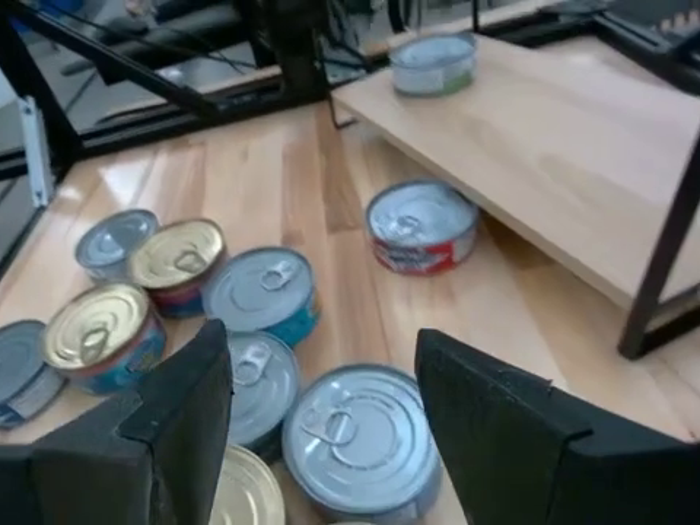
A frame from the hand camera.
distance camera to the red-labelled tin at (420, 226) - 363 mm
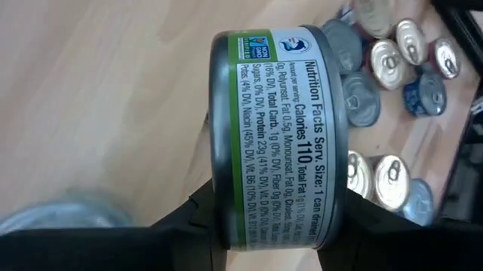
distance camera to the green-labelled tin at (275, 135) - 66 mm
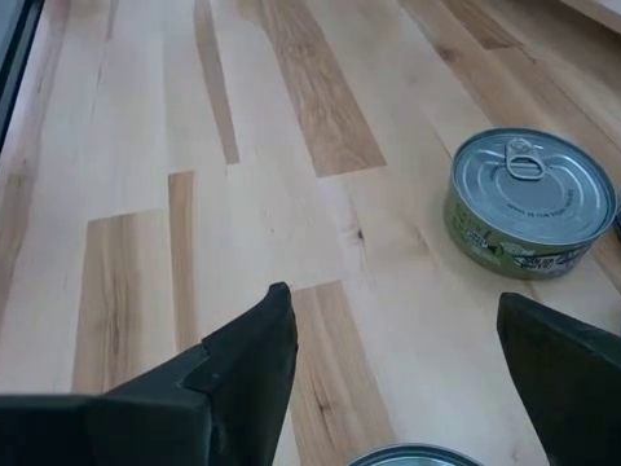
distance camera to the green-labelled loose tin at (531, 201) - 214 mm
